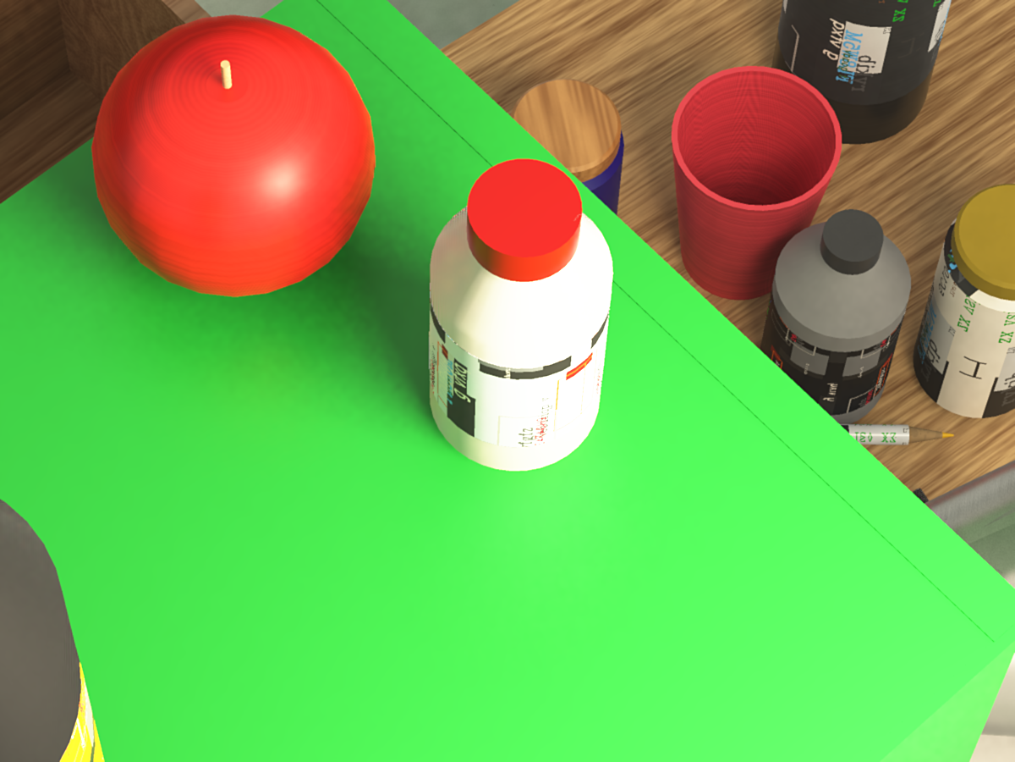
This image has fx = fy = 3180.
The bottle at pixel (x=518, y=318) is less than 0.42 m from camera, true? no
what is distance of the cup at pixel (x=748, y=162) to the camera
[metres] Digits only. 1.70
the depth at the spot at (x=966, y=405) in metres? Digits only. 1.66
